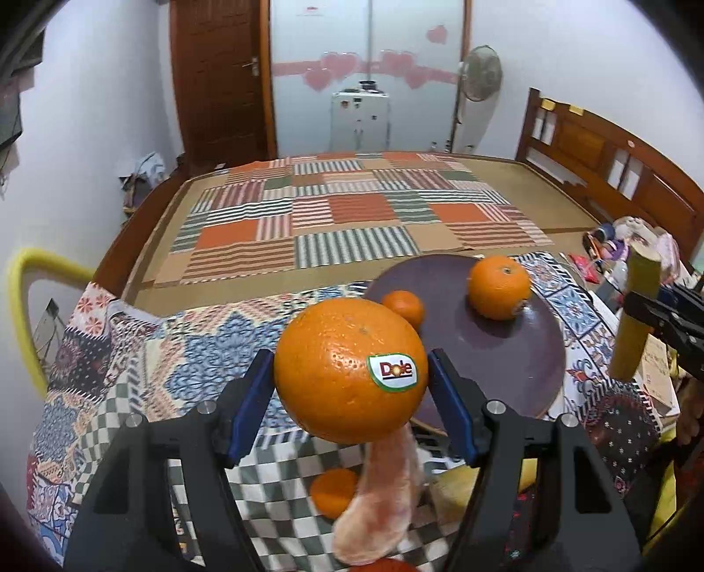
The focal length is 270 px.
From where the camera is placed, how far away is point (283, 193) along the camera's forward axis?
0.847m

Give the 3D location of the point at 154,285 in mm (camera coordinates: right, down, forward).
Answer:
(-487, 5, 533)

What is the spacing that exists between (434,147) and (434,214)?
1621mm

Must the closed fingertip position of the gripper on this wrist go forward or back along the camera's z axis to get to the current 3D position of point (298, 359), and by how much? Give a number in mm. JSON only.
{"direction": "back", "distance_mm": 36}

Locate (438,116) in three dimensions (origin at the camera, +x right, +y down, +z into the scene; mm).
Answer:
(692, -1350, 1811)

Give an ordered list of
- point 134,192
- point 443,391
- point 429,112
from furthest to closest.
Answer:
point 429,112, point 134,192, point 443,391

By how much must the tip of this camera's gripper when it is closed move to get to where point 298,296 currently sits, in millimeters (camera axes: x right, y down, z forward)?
(-54, -22, 140)

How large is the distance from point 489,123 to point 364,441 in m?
2.175

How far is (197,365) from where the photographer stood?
20.5cm

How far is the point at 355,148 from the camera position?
1578 millimetres

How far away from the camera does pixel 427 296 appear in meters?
0.253

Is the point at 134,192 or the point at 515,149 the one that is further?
the point at 515,149

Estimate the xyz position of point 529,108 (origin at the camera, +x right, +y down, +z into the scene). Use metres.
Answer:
(1.056, -1.042, 1.097)

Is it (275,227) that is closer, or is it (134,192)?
(275,227)

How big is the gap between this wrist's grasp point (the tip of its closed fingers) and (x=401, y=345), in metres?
0.038

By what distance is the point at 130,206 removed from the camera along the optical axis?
1.200 meters

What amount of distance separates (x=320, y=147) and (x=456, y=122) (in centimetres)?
105.5

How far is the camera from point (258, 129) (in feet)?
6.883

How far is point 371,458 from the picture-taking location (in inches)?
5.23

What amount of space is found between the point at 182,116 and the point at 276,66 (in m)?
1.147

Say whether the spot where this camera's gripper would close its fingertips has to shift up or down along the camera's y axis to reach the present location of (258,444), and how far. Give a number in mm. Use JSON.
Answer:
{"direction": "down", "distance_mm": 82}

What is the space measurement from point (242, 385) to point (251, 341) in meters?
0.155

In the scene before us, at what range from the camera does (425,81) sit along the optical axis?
1592 millimetres

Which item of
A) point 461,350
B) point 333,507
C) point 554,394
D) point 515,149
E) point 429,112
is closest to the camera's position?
point 333,507

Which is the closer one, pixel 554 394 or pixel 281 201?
pixel 554 394

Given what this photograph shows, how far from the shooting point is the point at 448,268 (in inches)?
10.71

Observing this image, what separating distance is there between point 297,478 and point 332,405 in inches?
4.40
